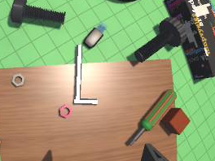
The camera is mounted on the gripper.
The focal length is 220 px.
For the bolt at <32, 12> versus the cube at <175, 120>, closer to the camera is the bolt.
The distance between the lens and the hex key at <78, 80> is 12.2 in.
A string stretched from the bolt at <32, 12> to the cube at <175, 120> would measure 10.2 in.
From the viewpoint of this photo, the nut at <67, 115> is 11.8 in away.
